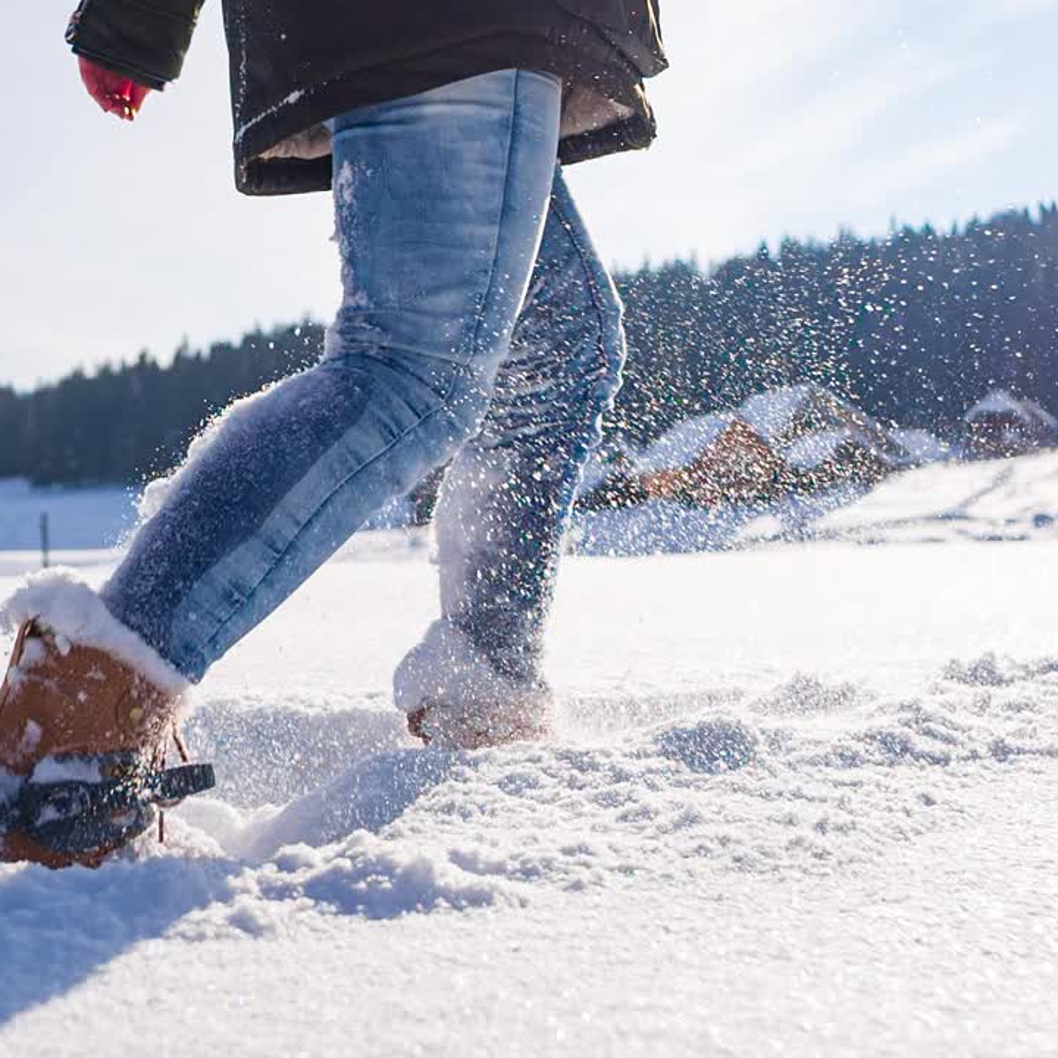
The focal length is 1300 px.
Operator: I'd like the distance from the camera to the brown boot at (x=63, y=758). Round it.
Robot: 105 cm
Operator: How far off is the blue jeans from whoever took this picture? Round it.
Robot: 118 cm
